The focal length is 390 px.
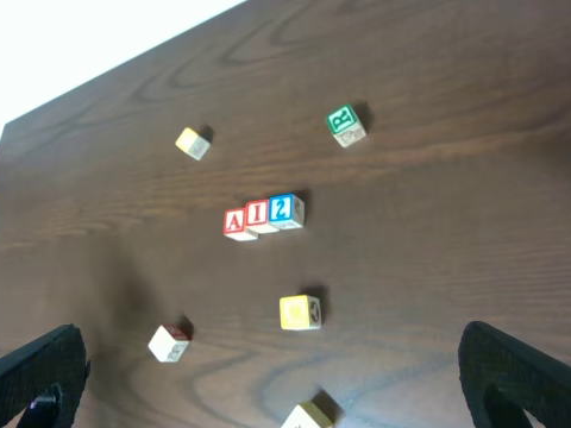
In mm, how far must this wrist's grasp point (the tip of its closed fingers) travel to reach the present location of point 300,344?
318

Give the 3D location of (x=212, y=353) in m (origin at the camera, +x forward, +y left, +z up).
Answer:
(0.442, 0.085, -0.162)

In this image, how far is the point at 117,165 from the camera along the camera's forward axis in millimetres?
643

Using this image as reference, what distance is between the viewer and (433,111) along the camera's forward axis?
15.85 inches

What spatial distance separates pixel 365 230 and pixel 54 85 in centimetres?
79.8

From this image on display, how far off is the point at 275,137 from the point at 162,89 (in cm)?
27.2

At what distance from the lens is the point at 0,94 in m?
0.871

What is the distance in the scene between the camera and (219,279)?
0.468 m

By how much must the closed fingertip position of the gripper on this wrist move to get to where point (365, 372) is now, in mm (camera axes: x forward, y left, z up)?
(264, -78, -112)

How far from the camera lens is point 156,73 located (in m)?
0.668

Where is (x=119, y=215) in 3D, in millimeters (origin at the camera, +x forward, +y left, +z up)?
(599, 264, -3)

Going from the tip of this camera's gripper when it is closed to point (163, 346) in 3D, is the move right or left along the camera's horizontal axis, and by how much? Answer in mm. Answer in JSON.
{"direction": "left", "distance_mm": 137}

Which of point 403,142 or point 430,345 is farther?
point 403,142

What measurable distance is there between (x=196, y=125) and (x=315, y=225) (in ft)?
0.868

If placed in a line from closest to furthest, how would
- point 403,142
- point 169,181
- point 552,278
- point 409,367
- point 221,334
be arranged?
point 552,278
point 409,367
point 403,142
point 221,334
point 169,181

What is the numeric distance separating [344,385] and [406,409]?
0.057 meters

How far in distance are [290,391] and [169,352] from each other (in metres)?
0.148

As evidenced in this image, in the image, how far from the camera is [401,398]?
0.338 m

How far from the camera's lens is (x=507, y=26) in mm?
392

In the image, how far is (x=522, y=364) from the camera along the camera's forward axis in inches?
2.98

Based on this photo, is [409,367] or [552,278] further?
[409,367]

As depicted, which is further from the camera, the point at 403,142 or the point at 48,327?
the point at 48,327

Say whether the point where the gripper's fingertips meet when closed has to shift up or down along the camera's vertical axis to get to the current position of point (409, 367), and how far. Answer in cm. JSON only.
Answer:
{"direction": "down", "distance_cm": 10.0}

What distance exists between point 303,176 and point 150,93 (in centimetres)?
36.9

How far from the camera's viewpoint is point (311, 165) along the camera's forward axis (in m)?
0.454

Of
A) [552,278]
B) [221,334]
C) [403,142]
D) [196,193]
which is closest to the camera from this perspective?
[552,278]

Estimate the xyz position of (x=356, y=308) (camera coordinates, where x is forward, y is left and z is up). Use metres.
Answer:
(0.380, -0.068, -0.092)
